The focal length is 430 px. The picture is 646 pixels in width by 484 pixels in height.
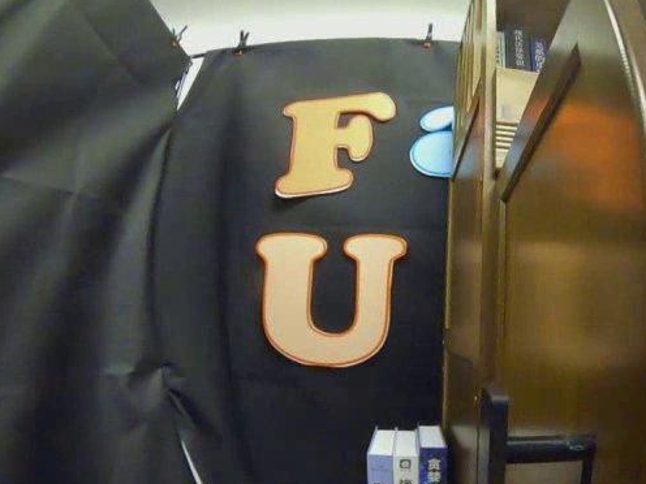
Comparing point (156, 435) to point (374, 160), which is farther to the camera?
point (374, 160)

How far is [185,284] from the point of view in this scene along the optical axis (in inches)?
36.63

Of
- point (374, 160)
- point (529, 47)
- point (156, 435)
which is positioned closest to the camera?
point (529, 47)

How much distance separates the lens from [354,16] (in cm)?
117.4

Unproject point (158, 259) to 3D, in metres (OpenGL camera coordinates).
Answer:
(-0.388, -0.031, -0.921)

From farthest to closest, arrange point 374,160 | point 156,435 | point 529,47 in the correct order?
point 374,160 → point 156,435 → point 529,47

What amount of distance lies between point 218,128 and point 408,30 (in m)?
0.620

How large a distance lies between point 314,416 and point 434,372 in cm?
29.8

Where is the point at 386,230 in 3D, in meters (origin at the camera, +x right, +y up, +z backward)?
(0.131, 0.027, -0.874)

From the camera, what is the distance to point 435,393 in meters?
0.793

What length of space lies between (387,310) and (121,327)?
0.563 metres

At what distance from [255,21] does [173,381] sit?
122.6 centimetres

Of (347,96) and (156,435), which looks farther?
(347,96)

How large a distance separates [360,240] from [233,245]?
11.89 inches

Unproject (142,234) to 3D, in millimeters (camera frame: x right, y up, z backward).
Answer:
(-412, 32, -882)

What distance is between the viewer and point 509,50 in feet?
1.911

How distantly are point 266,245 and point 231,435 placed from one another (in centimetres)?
50.3

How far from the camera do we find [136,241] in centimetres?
86.5

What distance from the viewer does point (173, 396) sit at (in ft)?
2.739

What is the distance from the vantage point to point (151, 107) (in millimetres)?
970

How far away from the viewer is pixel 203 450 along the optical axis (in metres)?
0.835

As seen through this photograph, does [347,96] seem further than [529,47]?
Yes

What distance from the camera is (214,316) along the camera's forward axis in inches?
37.11
